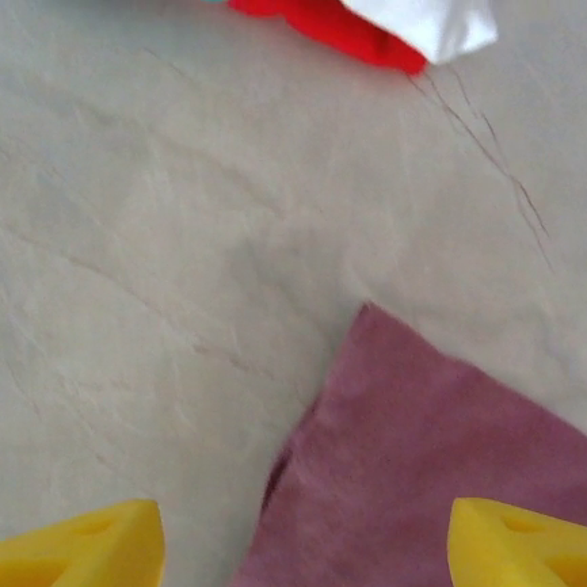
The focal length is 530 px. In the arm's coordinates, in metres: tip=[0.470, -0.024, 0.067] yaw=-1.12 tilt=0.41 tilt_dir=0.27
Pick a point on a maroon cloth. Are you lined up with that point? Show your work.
Maroon cloth: pixel (410, 431)
Going straight down, the gripper lands at: (293, 462)
Gap right in the picture ≈ 0.029 m
Gap up in the picture ≈ 0.006 m
Picture right, in the arm's axes = (cos(yaw), sin(yaw)) = (cos(-1.12), sin(-1.12)) = (0.436, -0.900)
Picture up, in the arm's axes = (-sin(yaw), cos(yaw)) = (0.900, 0.436)
Move = gap right × picture right + gap up × picture up = 0.029 × (0.436, -0.900) + 0.006 × (0.900, 0.436) = (0.018, -0.023) m
Goal = tip + move = (0.470, -0.024) + (0.018, -0.023) = (0.488, -0.047) m
Length of the move = √(0.018² + (-0.023)²) = 0.029 m
Lined up (within 0.02 m)? 0.029 ≥ 0.02, so no
